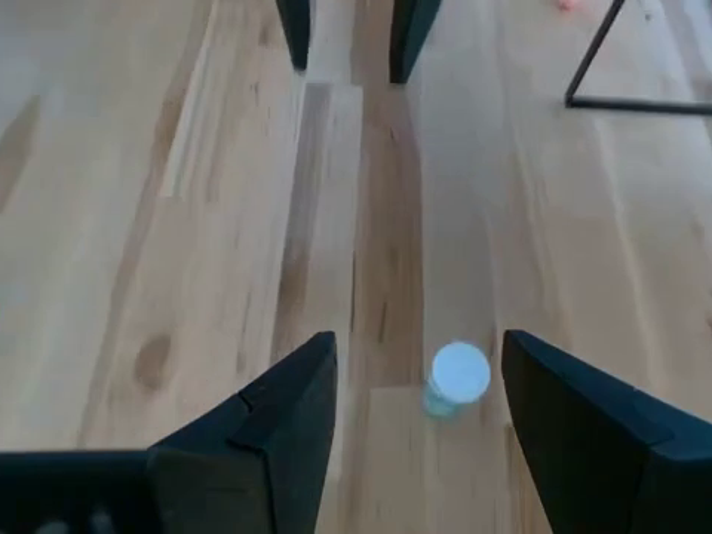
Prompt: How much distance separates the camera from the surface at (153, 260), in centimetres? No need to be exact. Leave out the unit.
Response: 30

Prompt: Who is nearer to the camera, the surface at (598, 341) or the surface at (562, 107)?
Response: surface at (598, 341)

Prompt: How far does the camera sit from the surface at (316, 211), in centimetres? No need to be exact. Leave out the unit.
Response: 32

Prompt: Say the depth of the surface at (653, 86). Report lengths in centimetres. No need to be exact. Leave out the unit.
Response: 37

